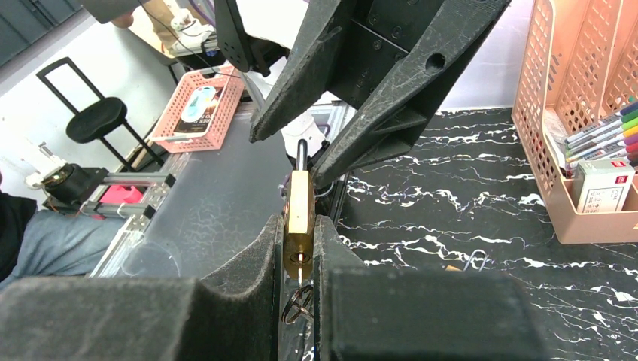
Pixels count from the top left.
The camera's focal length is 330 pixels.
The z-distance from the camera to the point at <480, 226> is 58.1 cm.
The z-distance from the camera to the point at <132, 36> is 235.8 cm.
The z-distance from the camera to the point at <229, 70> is 104.3 cm.
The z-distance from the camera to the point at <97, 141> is 207.9 cm.
